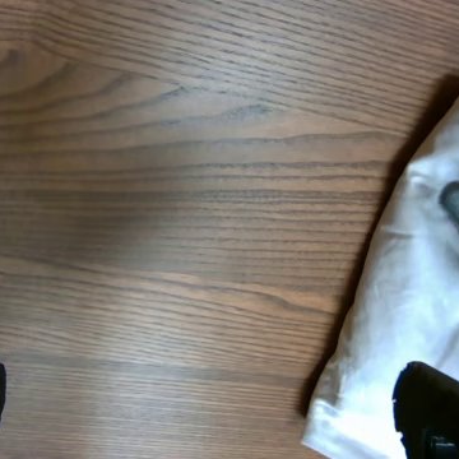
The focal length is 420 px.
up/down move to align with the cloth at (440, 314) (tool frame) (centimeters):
10.5 down
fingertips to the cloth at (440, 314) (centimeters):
25.1
